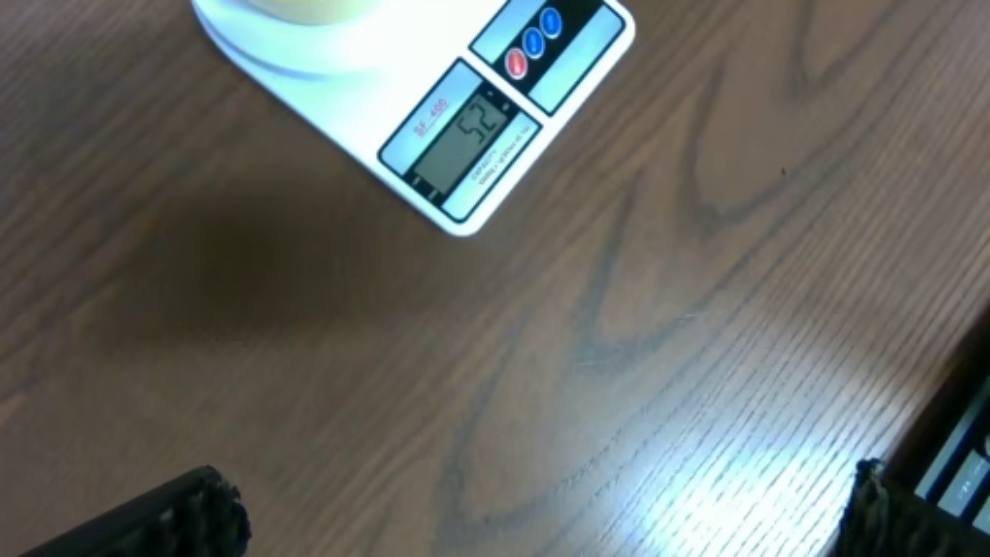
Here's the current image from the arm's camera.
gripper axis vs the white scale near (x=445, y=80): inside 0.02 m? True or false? False
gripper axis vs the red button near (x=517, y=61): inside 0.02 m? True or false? False
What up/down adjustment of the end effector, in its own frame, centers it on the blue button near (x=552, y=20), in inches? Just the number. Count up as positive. 2.2
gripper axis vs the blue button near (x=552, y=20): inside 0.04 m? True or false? False
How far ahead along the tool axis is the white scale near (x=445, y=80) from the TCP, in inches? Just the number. 10.4
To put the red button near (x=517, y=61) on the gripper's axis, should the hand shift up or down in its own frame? up
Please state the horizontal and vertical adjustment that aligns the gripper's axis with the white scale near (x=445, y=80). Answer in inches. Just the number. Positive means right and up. [-2.0, 1.1]
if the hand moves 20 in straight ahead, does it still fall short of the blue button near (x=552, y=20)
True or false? False
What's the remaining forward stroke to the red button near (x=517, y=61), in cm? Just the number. 27.5
